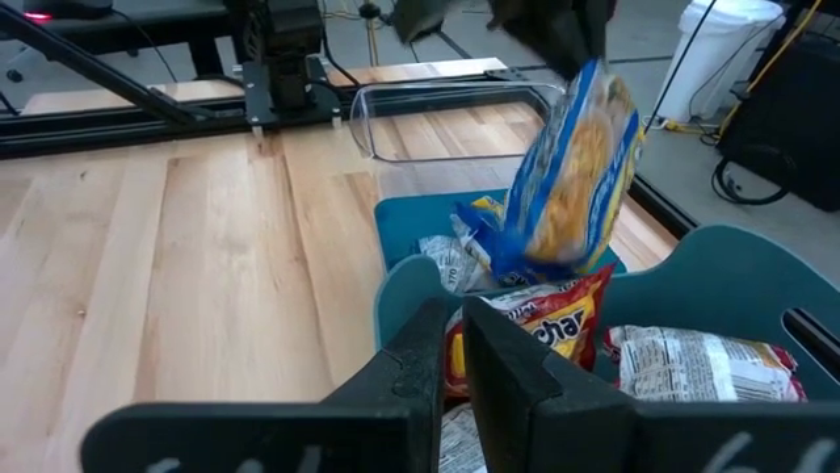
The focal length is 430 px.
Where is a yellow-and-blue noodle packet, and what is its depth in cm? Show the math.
Position in the image: (538, 237)
Opposite edges: (492, 271), (637, 113)
Apparent size = sqrt((637 - 492)^2 + (271 - 113)^2) = 214 px
Real size ≈ 14.0 cm
Depth = focal length * real size / apparent size = 430 * 14.0 / 214 = 28.1 cm
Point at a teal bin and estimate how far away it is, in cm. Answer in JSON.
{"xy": [730, 281], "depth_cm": 29.4}
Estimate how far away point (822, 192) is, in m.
1.766
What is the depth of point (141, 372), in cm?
31.5
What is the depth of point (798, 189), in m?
1.813
